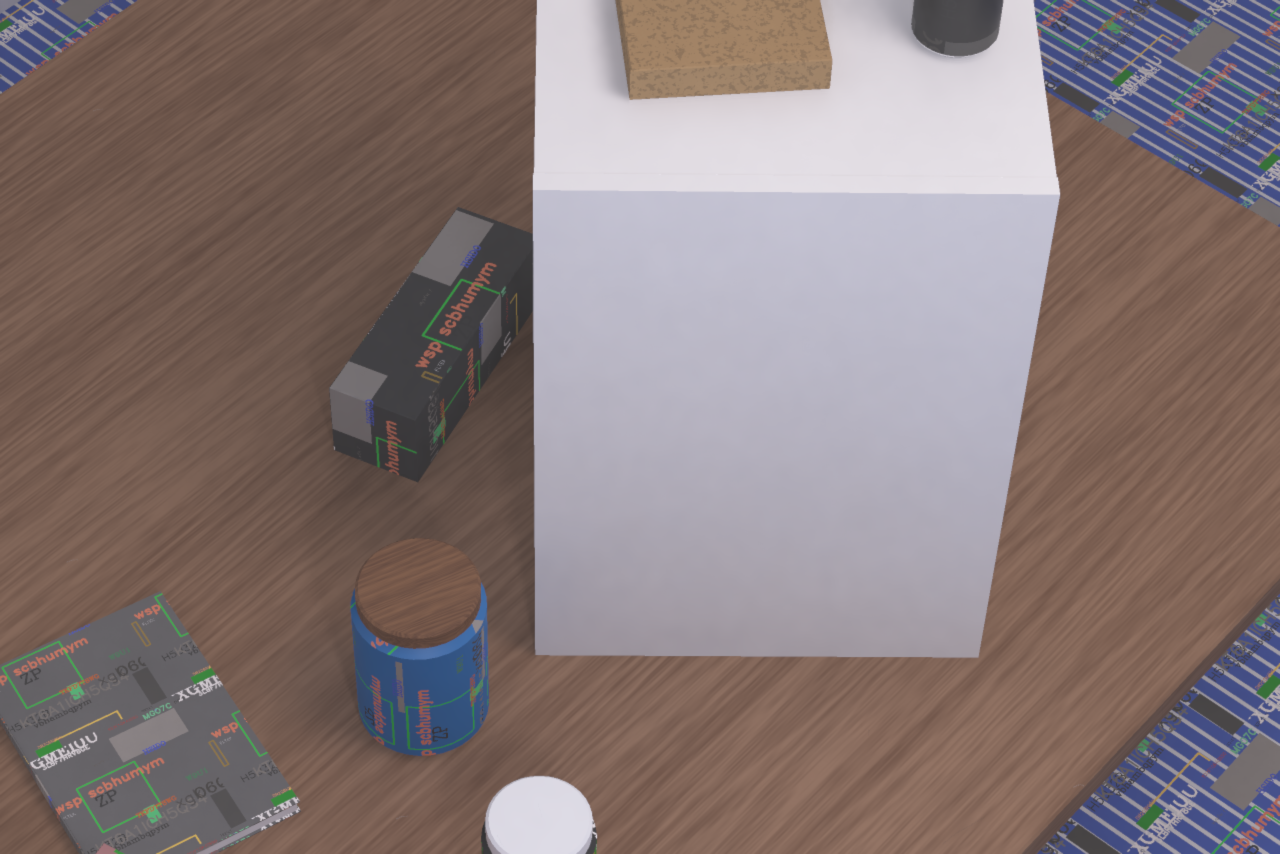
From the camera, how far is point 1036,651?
7.166 ft

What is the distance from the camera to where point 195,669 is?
2144 millimetres

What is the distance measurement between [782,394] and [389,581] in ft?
0.94

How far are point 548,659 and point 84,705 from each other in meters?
0.31

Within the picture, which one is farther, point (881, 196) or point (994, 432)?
point (994, 432)

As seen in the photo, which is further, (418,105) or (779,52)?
(418,105)

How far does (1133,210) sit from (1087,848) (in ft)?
2.31

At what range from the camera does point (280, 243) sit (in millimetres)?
2416

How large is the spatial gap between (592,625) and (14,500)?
1.416 feet

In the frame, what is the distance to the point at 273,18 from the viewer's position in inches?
101.45

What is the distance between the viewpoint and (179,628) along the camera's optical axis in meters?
2.17

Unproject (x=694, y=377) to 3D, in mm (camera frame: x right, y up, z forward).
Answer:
(34, 30, 1952)

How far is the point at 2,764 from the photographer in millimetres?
2105

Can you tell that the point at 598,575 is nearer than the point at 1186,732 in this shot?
Yes

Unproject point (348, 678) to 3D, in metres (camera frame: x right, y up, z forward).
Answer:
(-0.198, -0.171, 2.156)

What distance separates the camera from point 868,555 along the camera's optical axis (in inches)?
82.32

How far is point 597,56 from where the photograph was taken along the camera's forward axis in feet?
6.23
